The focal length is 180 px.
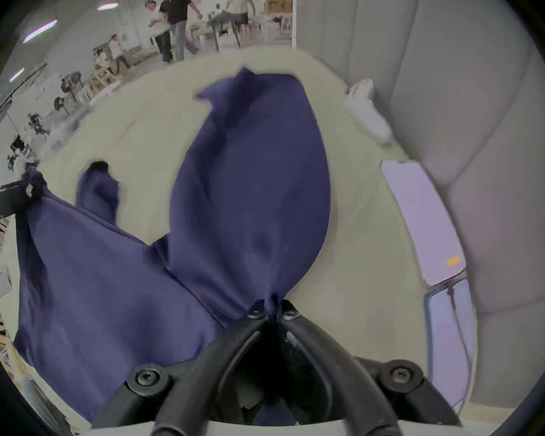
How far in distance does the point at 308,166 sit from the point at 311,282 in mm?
111

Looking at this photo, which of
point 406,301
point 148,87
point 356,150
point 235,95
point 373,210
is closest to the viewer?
point 406,301

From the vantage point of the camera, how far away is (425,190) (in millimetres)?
158

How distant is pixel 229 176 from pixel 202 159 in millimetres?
39

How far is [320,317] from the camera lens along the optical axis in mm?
119

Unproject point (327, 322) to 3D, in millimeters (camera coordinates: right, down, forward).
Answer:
(41, 79, 117)

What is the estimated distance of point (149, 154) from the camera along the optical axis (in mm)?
196

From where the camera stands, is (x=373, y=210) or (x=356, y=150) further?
(x=356, y=150)

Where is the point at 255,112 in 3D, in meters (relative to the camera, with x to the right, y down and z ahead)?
(-0.022, -0.142, 0.215)

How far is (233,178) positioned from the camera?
17.6 centimetres

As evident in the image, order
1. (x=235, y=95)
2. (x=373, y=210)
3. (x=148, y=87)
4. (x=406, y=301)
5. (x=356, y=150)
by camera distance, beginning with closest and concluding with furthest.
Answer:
(x=406, y=301)
(x=373, y=210)
(x=356, y=150)
(x=235, y=95)
(x=148, y=87)

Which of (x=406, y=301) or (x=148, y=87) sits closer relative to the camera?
(x=406, y=301)

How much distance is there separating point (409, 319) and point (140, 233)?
0.266 metres

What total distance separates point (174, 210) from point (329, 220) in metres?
0.145

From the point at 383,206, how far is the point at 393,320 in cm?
10.8

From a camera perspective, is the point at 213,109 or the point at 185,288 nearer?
the point at 185,288

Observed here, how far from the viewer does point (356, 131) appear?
8.22 inches

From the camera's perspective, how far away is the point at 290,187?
0.543 feet

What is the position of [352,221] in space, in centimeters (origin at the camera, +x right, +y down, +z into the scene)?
(7.1, 0.3, 15.2)

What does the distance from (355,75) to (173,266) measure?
462 millimetres

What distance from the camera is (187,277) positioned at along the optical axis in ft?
0.473

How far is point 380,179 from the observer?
0.173 meters

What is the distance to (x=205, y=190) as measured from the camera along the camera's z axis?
16.8 cm
